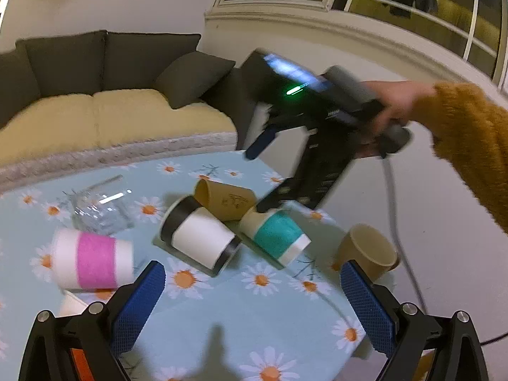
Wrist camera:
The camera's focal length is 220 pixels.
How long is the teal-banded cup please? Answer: 96 mm
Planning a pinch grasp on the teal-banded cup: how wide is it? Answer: 61 mm
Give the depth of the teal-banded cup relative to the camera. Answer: 304 mm
